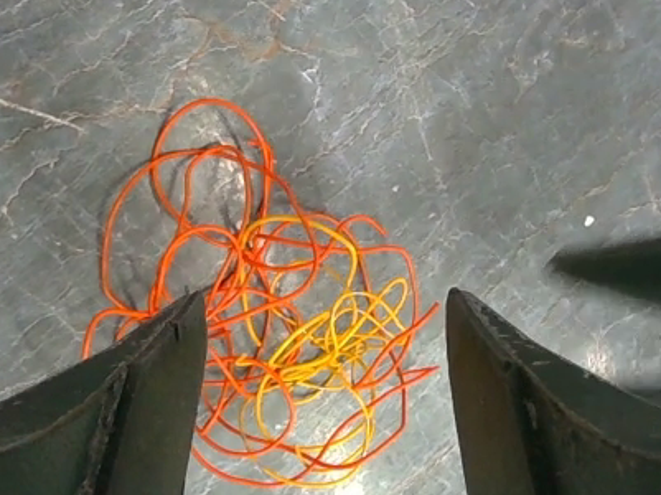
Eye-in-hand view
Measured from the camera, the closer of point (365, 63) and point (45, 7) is point (45, 7).
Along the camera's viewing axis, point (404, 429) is 34.1 centimeters out.
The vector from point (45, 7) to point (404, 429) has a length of 25.5 centimeters.
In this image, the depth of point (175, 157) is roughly 25.0 centimeters.
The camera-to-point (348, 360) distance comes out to 31.2 centimeters.
